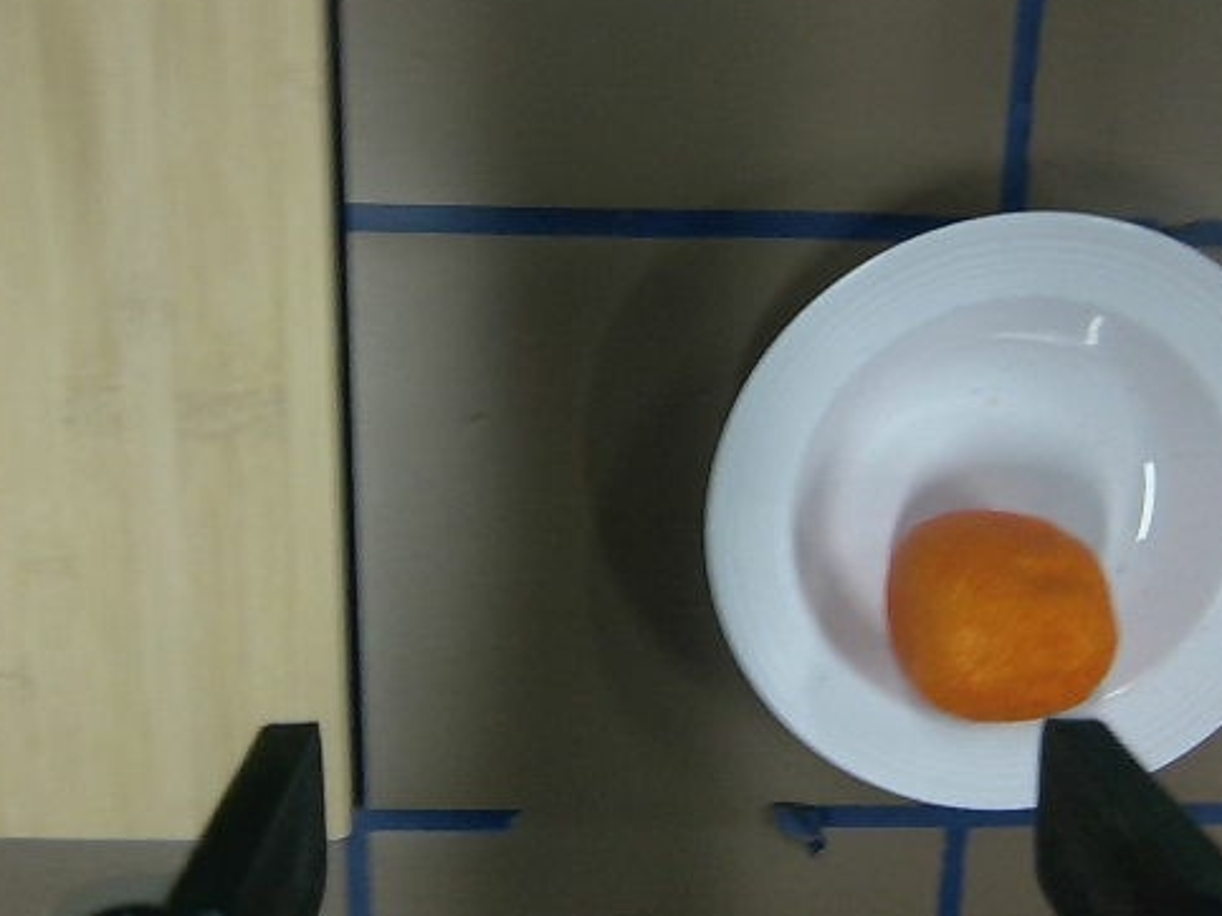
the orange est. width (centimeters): 7.3
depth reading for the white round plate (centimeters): 42.8
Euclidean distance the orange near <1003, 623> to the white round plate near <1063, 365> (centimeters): 10.2
